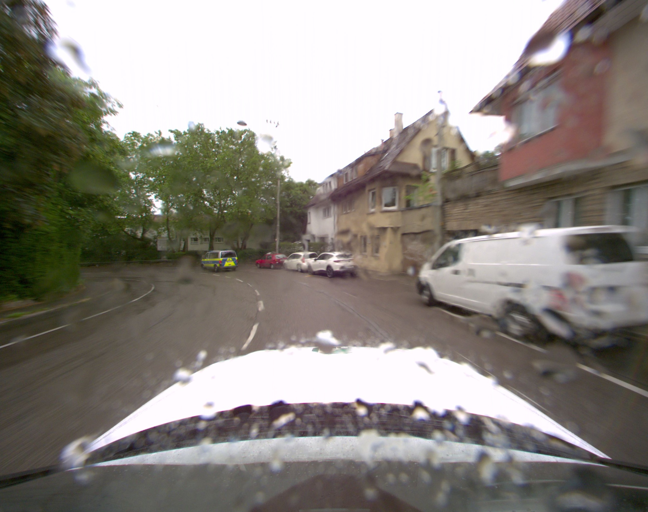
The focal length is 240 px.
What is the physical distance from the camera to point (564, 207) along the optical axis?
6.77 meters

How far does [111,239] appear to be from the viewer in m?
36.0

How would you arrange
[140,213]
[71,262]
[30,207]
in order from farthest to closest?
[140,213]
[71,262]
[30,207]

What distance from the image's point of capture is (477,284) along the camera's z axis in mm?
4900

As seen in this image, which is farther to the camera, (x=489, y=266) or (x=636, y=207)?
(x=636, y=207)

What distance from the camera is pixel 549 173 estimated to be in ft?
21.3

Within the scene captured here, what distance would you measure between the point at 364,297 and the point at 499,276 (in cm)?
424

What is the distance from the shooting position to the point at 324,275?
1584cm

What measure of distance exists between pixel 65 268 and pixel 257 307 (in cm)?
999

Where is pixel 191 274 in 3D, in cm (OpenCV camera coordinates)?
(-1211, 178, 2148)

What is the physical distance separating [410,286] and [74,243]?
15368 millimetres

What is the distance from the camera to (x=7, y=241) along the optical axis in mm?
8157

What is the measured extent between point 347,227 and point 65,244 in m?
16.2

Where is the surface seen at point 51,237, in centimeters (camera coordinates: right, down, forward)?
(-1107, -69, 970)

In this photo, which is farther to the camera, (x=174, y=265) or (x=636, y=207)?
(x=174, y=265)

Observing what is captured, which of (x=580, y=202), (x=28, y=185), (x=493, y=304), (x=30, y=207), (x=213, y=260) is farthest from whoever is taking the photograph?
(x=213, y=260)

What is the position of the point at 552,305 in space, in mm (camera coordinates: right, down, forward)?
(3257, 732, 3525)

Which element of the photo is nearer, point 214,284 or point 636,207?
point 636,207

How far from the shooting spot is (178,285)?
15.0 meters

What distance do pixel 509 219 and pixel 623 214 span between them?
283cm

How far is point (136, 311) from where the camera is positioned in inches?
294

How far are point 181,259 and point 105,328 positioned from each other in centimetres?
3339

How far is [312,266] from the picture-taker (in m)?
16.0
